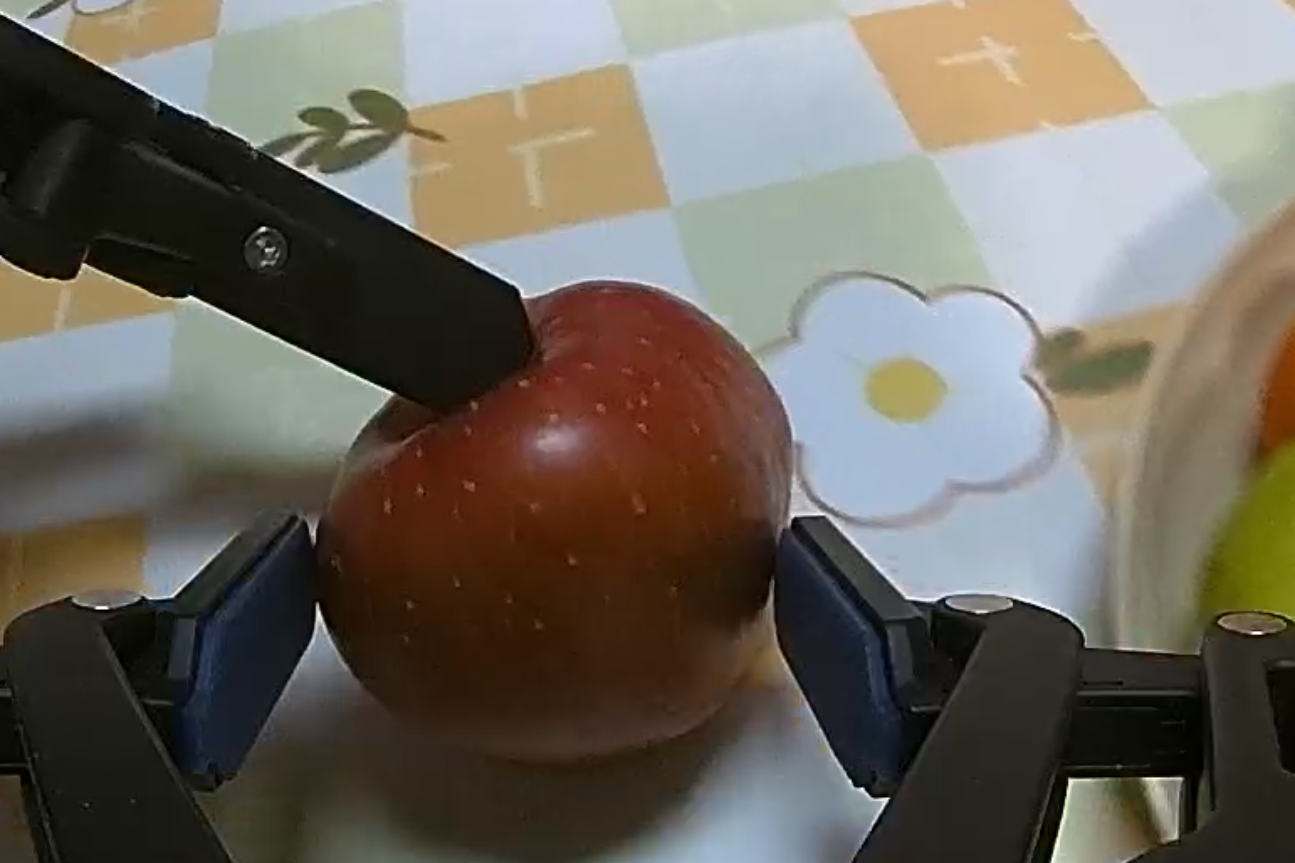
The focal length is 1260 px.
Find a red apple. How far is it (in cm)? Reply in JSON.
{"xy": [541, 575], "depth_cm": 12.3}
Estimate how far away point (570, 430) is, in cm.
12.7
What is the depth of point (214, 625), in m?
0.104
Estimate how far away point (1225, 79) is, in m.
0.254
